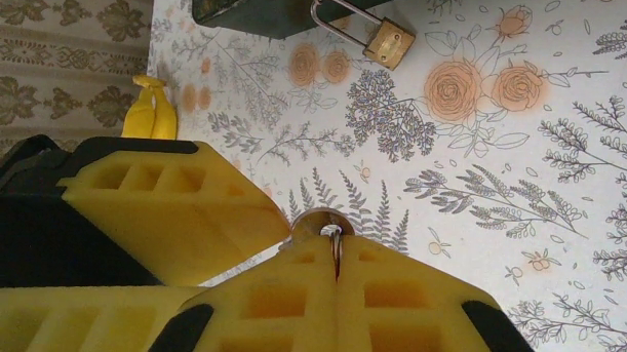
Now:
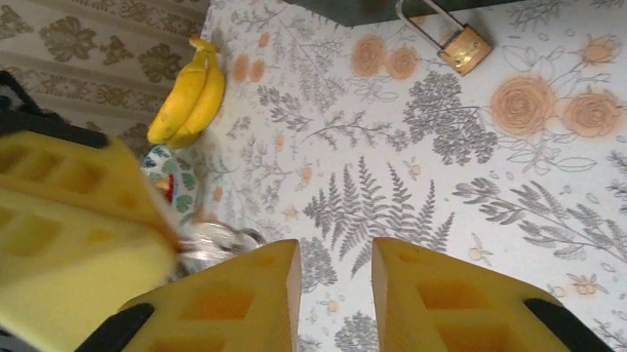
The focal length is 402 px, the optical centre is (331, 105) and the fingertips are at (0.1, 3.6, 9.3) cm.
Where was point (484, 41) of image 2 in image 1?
[405, 32]
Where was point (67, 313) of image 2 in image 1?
out of view
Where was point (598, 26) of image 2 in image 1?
out of view
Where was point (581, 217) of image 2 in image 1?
[524, 192]
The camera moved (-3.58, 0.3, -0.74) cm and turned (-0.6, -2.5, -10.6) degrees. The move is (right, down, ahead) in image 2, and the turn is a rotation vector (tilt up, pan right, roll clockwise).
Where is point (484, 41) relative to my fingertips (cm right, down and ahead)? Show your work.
In image 1: (405, 32)
Lens distortion: small
With the camera's turn undone = (405, 32) rotated by (0.6, 2.5, 10.6) degrees = (436, 44)
Disparity in x = 436 - 484 = -48 px
Pixels from centre = 436 - 331 = 105 px
Depth = (focal length × move right - pixels from centre × move ahead) / disparity = (402 × (-3.58) - 105 × (-0.74)) / (-48) = (-1439.16 - (-77.7)) / (-48) = -1361.46 / (-48) = 28.4 cm
Right of the camera = (x - centre x) × depth / focal length = (484 - 331) × 28.4 / 402 = 10.8 cm
Down from the camera = (y - centre y) × depth / focal length = (41 - 105) × 28.4 / 402 = -4.5 cm
From the fingertips = (right, down, depth) - fingertips = (10.8, -4.5, 28.4) - (0.1, 3.6, 9.3) = (10.7, -8.1, 19.1) cm
Would closing now pinch that exact spot? no
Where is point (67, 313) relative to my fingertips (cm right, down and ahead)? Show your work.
In image 1: out of view, so can't triangulate
Depth by eye ≈ 9.3 cm
Right of the camera ≈ -6.2 cm
Down from the camera ≈ 4.9 cm
From the fingertips = (right, down, depth) - fingertips = (-6.2, 4.9, 9.3) - (0.1, 3.6, 9.3) = (-6.3, 1.3, 0.0) cm
Would closing now pinch that exact spot? no
